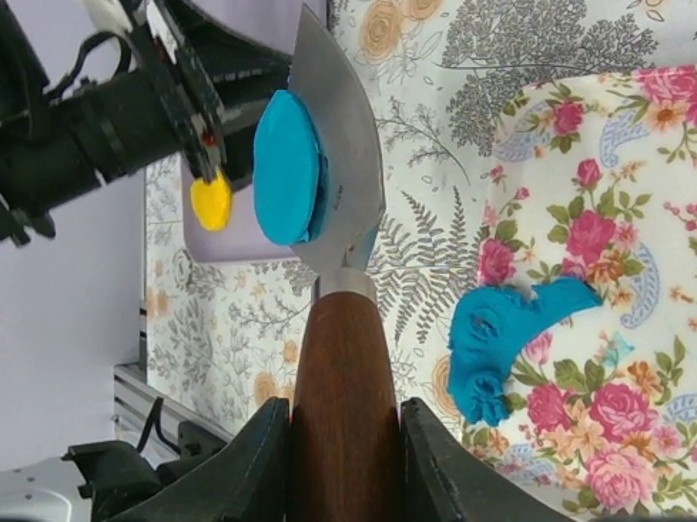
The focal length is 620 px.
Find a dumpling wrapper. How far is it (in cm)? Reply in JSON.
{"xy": [287, 166], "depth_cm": 23.2}
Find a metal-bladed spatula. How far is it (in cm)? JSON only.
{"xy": [345, 343], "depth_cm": 15.0}
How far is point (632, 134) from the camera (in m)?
0.283
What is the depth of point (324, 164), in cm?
21.6
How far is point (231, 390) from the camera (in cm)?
58.9
